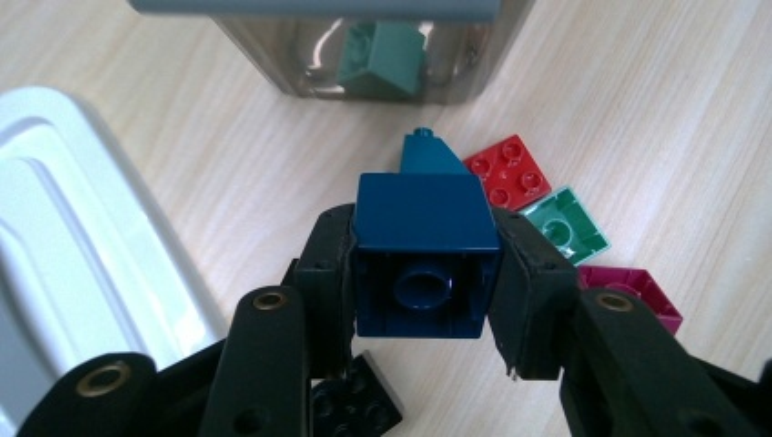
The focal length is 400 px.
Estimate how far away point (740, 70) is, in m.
0.203
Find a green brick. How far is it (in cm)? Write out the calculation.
Pixel: (558, 213)
Opposite edges: (545, 199), (587, 258)
Span in pixels = √((587 − 545)² + (258 − 199)²) = 72 px
Actual span ≈ 3.1 cm
Distance from the camera = focal length × actual span ÷ span in pixels = 400 × 3.1 ÷ 72 = 17.2 cm
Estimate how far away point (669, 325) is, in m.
0.146
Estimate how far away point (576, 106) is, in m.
0.206
